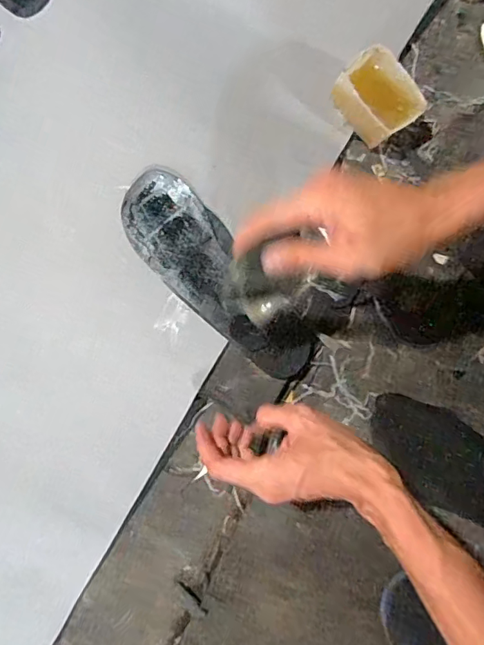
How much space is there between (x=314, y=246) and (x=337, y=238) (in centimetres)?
1.8

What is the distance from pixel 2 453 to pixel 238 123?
1.519 ft

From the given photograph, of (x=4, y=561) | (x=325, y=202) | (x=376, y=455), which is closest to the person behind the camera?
(x=325, y=202)

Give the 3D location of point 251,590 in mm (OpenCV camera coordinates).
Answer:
(8, 277, 538)

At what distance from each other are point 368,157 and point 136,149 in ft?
0.955

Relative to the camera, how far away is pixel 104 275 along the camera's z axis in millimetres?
532

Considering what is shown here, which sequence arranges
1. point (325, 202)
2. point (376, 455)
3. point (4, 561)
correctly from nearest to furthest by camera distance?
point (325, 202)
point (376, 455)
point (4, 561)

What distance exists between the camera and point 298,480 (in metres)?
0.431

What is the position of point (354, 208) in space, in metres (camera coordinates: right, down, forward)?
(0.084, -0.087, 0.361)

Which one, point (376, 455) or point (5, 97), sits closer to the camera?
point (376, 455)

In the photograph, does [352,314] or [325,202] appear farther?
[352,314]

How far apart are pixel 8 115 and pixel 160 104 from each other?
19.8 cm

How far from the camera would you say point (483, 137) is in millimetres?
602

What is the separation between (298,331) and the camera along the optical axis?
0.543 meters

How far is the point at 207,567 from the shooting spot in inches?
21.29

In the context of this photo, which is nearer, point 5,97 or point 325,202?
point 325,202

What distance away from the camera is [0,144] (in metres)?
0.565

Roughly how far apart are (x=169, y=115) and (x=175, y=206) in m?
0.118

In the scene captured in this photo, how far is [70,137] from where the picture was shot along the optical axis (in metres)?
0.556

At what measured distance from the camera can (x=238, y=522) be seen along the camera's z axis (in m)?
0.546

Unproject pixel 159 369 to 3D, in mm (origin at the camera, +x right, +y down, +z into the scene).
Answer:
(-92, 49, 535)

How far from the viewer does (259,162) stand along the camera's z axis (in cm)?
56.8

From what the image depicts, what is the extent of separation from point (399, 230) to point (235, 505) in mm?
347
